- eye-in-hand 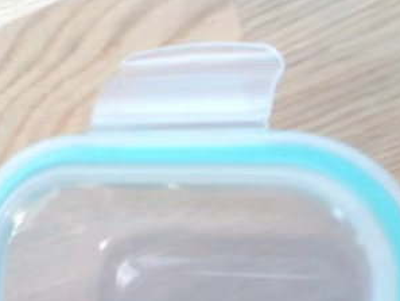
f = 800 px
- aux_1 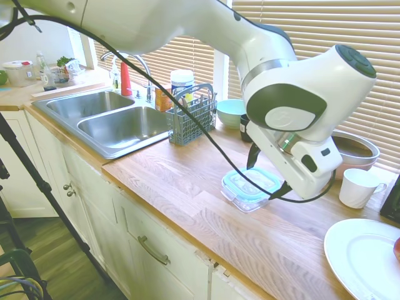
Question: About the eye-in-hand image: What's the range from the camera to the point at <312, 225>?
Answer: 9.8 inches.

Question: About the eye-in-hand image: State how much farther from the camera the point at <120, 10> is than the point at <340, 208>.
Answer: 1.7 inches.

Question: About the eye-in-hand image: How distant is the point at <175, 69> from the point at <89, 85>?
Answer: 1.3 inches.

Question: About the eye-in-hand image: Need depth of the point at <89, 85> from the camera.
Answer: 11.4 inches.

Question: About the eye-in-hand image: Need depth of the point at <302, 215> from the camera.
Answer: 9.8 inches.

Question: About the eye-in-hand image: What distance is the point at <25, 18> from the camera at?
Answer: 11.9 inches.

